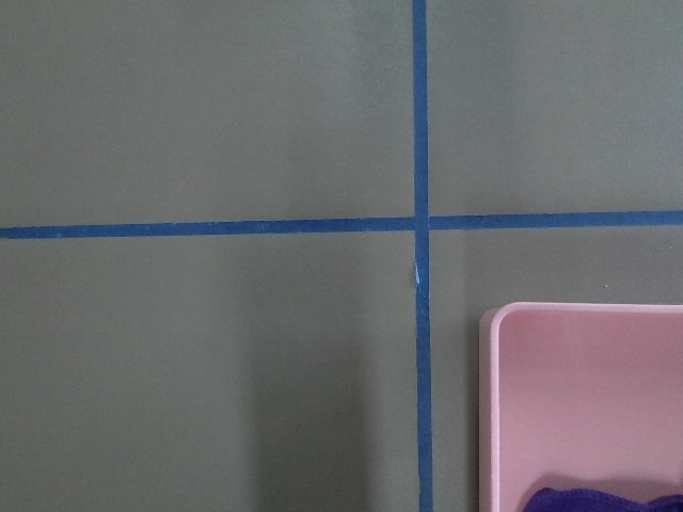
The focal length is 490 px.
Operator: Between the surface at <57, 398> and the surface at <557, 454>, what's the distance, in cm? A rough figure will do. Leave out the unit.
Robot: 38
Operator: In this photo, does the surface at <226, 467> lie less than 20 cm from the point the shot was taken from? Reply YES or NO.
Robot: NO
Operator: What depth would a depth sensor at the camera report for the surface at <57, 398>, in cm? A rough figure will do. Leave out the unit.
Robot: 39
